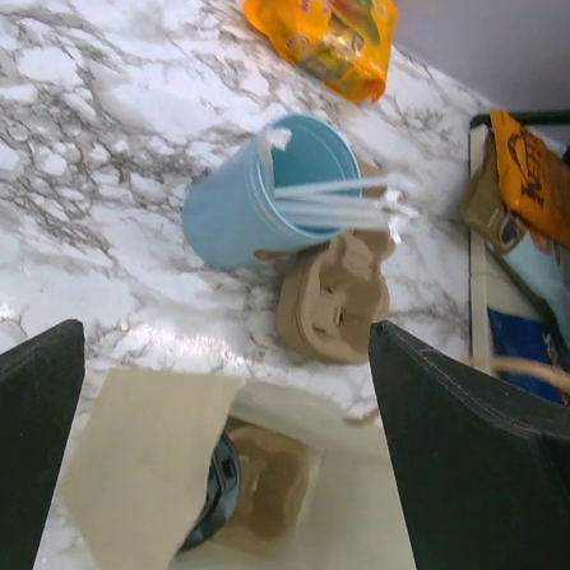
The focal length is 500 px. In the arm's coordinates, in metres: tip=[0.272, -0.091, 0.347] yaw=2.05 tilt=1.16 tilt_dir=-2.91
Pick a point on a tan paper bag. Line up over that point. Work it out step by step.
Tan paper bag: at (133, 486)
Going straight down, the gripper lands at: (54, 366)
Offset right in the picture ≈ 0.022 m
Offset up in the picture ≈ -0.071 m
Picture right, in the arm's axes = (cos(yaw), sin(yaw)) = (cos(2.05), sin(2.05)) = (-0.461, 0.887)
Picture up, in the arm's axes = (-sin(yaw), cos(yaw)) = (-0.887, -0.461)
Move = offset right × picture right + offset up × picture up = 0.022 × (-0.461, 0.887) + (-0.071) × (-0.887, -0.461) = (0.053, 0.052) m
Goal = tip + move = (0.272, -0.091) + (0.053, 0.052) = (0.325, -0.039) m
Length of the move = √(0.053² + 0.052²) = 0.074 m
Already lined up (within 0.02 m)? 0.074 ≥ 0.02, so no
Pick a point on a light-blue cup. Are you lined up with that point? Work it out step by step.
Light-blue cup: at (235, 228)
Going straight down, the gripper lands at: (54, 366)
Offset right in the picture ≈ 0.127 m
Offset up in the picture ≈ 0.119 m
Picture right, in the arm's axes = (cos(yaw), sin(yaw)) = (cos(2.05), sin(2.05)) = (-0.461, 0.887)
Picture up, in the arm's axes = (-sin(yaw), cos(yaw)) = (-0.887, -0.461)
Move = offset right × picture right + offset up × picture up = 0.127 × (-0.461, 0.887) + 0.119 × (-0.887, -0.461) = (-0.164, 0.058) m
Goal = tip + move = (0.272, -0.091) + (-0.164, 0.058) = (0.108, -0.033) m
Length of the move = √((-0.164)² + 0.058²) = 0.174 m
Lined up (within 0.02 m)? 0.174 ≥ 0.02, so no
